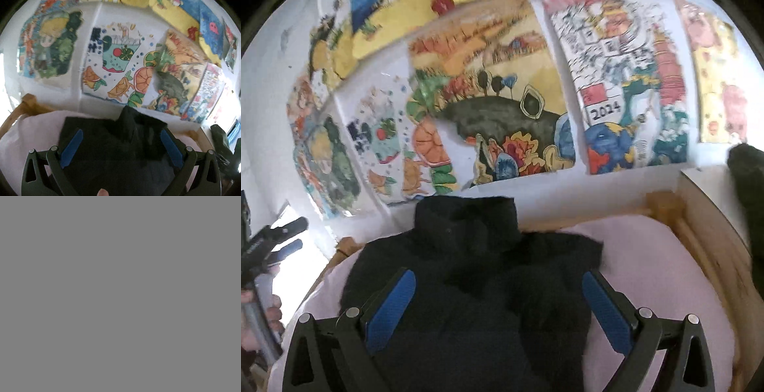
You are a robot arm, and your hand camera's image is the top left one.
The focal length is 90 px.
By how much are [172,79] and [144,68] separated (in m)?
0.132

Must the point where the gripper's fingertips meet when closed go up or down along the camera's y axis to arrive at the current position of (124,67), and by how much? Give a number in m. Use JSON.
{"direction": "up", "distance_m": 0.156}

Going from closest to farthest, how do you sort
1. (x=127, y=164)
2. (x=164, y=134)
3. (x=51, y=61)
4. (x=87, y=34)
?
(x=164, y=134) < (x=127, y=164) < (x=87, y=34) < (x=51, y=61)

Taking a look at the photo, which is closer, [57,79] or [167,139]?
[167,139]

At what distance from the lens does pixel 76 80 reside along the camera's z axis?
334mm

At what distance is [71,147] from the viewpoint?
0.246ft

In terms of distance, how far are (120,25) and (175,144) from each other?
34.6cm

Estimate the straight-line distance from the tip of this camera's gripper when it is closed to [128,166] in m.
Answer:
0.170

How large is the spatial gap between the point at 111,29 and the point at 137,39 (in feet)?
0.317

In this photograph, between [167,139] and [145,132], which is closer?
[167,139]

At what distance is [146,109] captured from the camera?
1.357 ft

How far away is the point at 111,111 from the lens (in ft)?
1.367

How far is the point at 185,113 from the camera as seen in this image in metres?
0.433

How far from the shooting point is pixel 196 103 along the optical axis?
1.302ft

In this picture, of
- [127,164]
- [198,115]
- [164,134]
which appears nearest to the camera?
[164,134]

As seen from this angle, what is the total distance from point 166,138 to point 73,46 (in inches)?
14.93

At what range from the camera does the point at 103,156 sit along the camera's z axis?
223mm

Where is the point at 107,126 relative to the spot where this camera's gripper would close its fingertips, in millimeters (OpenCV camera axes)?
(-48, 54, 195)

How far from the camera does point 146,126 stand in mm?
363

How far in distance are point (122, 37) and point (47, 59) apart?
0.328m

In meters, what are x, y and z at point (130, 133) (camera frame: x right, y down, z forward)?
(0.035, 0.118, 0.319)

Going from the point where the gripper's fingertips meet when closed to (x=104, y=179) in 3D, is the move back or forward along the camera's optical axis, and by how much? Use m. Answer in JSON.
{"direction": "forward", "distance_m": 0.038}

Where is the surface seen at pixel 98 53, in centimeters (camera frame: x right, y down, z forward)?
(-7.7, -16.9, 28.5)

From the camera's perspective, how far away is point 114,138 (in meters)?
0.292

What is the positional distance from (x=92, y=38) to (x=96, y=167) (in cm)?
40.2

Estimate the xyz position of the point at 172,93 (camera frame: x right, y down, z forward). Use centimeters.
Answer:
(23.2, -3.8, 36.9)

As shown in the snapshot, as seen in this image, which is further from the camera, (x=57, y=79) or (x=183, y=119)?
(x=183, y=119)
